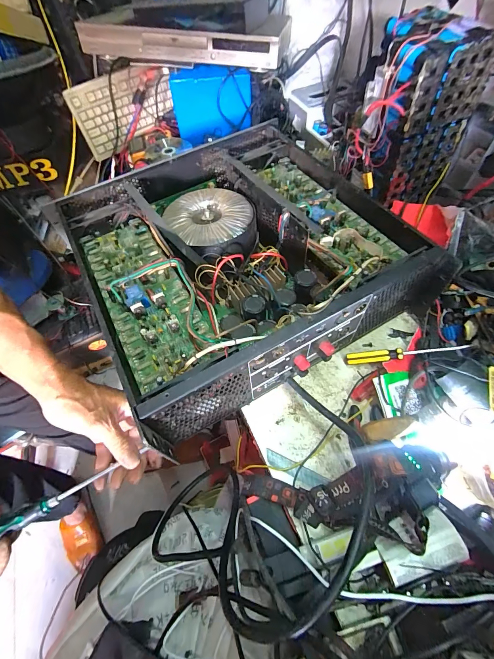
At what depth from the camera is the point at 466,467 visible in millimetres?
329

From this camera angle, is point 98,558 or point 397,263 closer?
point 397,263

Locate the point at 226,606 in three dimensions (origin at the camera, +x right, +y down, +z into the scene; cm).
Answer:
(-2.1, 28.6, 31.0)

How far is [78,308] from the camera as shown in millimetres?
989

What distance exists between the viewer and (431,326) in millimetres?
473

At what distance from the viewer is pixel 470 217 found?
0.46m

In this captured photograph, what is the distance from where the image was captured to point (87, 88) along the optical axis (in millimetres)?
712

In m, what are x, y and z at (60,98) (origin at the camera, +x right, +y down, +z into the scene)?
(-0.642, -0.795, 1.033)

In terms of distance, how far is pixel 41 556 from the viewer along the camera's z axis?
87.4 centimetres

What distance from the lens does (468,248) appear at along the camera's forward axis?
478 mm

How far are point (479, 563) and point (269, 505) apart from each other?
0.22 metres

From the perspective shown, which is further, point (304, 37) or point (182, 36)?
point (304, 37)

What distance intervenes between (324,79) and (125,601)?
3.796ft

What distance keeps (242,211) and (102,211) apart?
0.23 metres

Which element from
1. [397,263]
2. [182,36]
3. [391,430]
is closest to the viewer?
[391,430]

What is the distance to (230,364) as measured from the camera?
1.061 ft

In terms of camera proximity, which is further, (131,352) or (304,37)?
(304,37)

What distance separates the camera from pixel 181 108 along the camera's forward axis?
736 millimetres

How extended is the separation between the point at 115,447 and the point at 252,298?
257 millimetres

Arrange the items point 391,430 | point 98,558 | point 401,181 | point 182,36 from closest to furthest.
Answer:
point 391,430
point 401,181
point 182,36
point 98,558

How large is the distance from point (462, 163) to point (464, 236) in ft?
0.52

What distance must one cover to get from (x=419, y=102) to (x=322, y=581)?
57.9cm

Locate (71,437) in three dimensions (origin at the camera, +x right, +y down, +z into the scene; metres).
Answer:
(-0.394, 0.243, 0.674)
